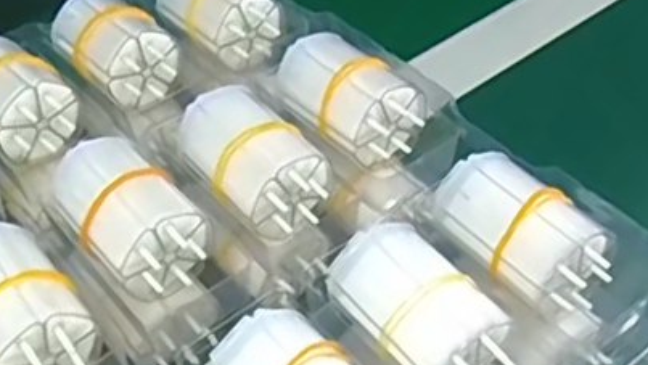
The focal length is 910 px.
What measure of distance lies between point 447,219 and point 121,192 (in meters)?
0.12

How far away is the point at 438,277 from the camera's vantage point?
0.30m

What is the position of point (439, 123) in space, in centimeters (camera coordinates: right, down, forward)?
(4.8, -2.4, 37.3)

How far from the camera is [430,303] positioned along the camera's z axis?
29.3cm

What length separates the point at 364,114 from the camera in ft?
1.17

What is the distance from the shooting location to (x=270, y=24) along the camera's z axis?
0.42 metres

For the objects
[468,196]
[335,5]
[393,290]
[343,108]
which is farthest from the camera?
[335,5]

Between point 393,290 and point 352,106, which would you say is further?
point 352,106

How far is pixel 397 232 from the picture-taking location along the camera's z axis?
312 millimetres

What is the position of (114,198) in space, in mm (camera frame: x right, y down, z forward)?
(-75, 6, 324)

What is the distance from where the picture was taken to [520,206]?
31.6 cm

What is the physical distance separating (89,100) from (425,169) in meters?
0.15

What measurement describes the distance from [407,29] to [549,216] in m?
1.32

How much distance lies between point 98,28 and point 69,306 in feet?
0.50

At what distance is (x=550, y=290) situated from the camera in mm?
307

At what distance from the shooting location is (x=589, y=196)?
13.07 inches

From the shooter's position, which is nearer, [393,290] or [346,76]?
[393,290]

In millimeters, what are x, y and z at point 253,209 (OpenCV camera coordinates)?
(-26, 10, 333)

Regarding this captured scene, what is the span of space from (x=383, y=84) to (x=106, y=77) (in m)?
0.12

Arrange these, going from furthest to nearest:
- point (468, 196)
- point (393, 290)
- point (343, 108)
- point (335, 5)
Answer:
1. point (335, 5)
2. point (343, 108)
3. point (468, 196)
4. point (393, 290)

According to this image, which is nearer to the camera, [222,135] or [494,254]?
[494,254]

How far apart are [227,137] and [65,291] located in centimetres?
8.9

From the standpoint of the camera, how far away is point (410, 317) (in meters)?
0.29
